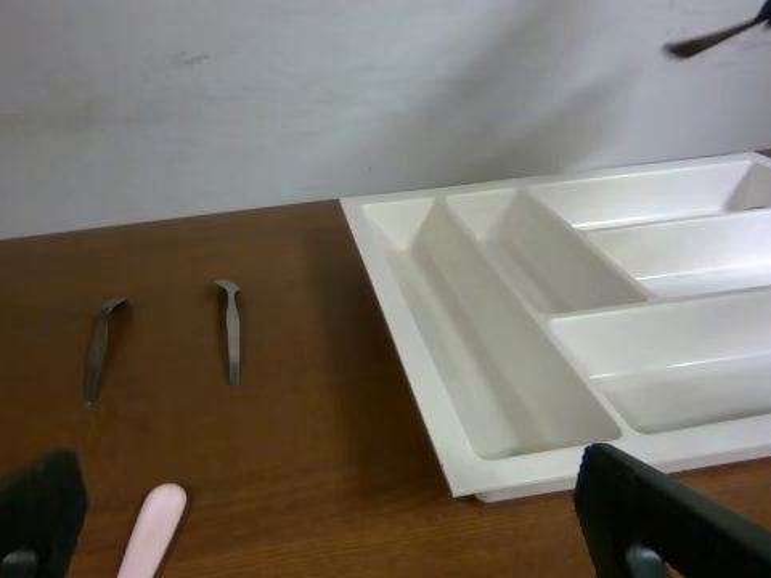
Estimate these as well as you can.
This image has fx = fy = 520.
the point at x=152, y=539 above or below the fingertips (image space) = Below.
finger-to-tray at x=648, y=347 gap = 32 cm.
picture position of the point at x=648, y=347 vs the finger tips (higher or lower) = Higher.
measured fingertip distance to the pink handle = 22 cm.
